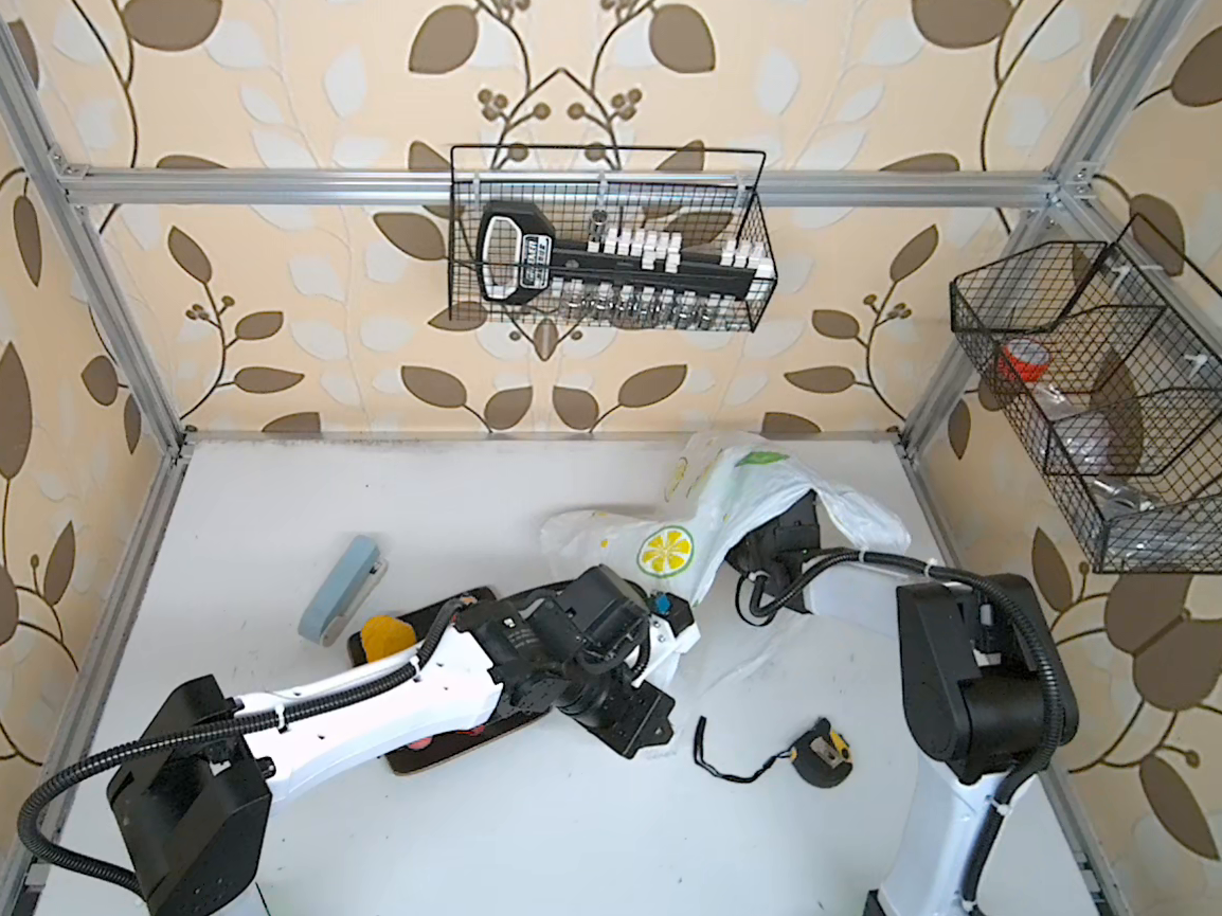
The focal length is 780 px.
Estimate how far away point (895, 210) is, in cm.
96.9
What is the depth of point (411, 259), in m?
1.022
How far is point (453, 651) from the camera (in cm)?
56.0
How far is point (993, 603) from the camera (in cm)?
59.2
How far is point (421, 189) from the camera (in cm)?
91.5
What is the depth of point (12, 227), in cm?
88.6
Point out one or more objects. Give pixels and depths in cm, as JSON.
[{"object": "red cap plastic bottle", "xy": [1095, 430], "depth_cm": 80.1}, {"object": "small black strap tool", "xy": [821, 757], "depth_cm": 87.7}, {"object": "black tool set in basket", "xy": [638, 271], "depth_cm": 83.2}]
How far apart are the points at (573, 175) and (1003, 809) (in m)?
0.765
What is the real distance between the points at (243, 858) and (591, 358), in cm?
86.7
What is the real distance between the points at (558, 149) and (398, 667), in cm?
67.6
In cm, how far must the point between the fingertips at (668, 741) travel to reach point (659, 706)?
11.1
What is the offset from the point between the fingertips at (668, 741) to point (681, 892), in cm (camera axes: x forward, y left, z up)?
6.8, -2.9, -17.9
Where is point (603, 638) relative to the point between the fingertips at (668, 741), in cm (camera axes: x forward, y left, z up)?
-12.9, 8.2, 12.1
